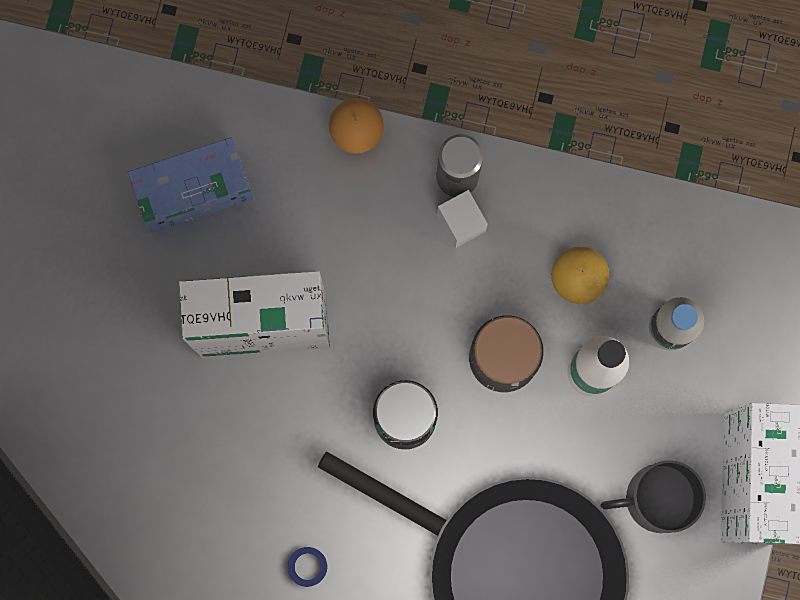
Point column 455, row 247: less than 1 metre from camera? True or false? false
Report the depth value at the jar near column 506, row 353. Reply in plain English. Roughly 2.25 metres.
Is the gap between the camera and the box near column 254, row 314 smaller than 5 metres? True or false? true
How much is the distance from the jar near column 506, row 353 to point column 252, row 301? Reply in plain English. Around 0.32 metres.
For this image, determine the depth of point column 252, row 301. Reply in plain English. 2.15 metres.
How far is the block near column 462, row 219 from where the picture was taken? Reply in plain English. Somewhere near 2.31 metres.
Check whether the distance from the camera to point column 44, row 586 exceeds 5 metres. True or false? false
